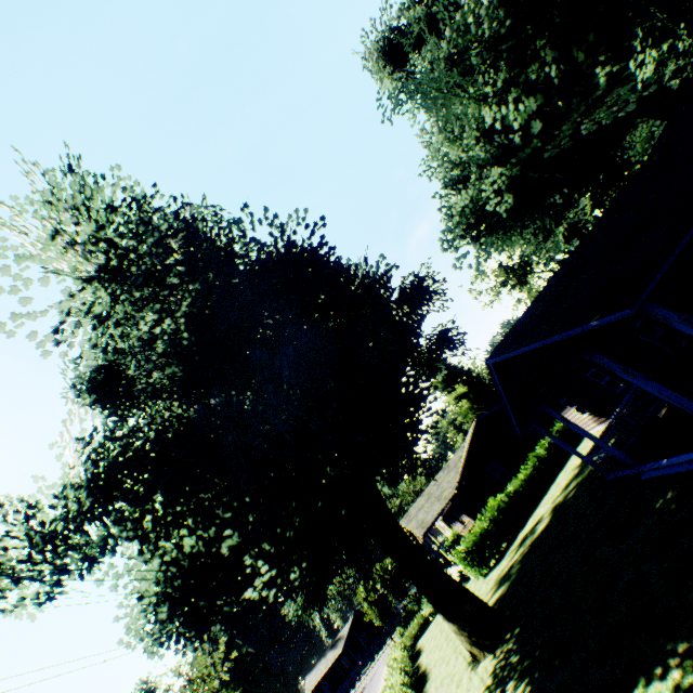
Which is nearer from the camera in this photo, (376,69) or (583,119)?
(583,119)

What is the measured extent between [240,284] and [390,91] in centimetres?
2351

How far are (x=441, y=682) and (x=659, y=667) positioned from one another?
14317 millimetres

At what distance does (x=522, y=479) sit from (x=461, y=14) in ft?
89.0

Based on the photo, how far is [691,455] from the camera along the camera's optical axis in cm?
917

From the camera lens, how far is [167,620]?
535 inches

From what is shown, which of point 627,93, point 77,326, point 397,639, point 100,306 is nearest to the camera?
point 77,326

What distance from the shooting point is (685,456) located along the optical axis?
938cm

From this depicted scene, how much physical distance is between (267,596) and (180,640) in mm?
4382

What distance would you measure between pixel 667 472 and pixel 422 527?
2066 centimetres

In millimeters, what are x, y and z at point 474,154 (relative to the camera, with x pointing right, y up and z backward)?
(8361, 12524, -22578)

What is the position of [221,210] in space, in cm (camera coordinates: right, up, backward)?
(-655, 712, -1816)

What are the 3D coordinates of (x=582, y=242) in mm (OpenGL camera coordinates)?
(8772, 3892, -12906)

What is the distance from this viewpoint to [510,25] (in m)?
13.5

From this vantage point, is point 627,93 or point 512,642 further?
point 627,93

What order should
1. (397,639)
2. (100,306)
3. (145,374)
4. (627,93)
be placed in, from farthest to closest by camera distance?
(397,639) > (627,93) > (145,374) > (100,306)

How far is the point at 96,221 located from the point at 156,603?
14.2 metres

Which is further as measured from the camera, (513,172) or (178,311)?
(513,172)

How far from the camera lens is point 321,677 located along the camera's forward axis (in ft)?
204

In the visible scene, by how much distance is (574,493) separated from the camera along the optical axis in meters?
17.4

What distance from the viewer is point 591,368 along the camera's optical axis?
17734mm

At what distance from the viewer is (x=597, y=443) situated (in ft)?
40.4

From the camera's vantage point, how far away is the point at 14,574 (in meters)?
8.02
